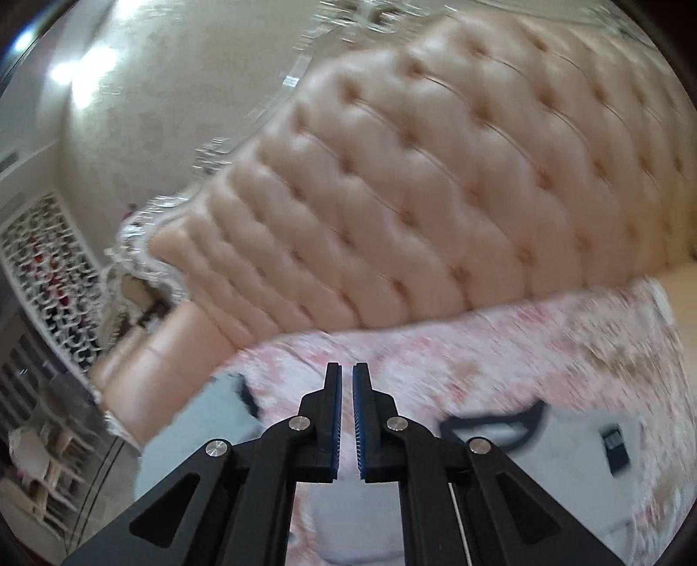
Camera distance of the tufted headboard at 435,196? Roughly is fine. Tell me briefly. Approximately 43 centimeters.
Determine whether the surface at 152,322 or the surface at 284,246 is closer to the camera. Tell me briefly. Closer: the surface at 284,246
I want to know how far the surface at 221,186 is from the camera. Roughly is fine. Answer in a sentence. It's about 65 centimeters away.
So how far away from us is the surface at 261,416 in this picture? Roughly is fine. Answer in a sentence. It's about 47 centimeters away.
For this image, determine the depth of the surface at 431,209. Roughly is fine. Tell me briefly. Looks like 45 centimeters.
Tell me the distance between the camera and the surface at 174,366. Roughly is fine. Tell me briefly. Roughly 71 centimeters from the viewpoint.
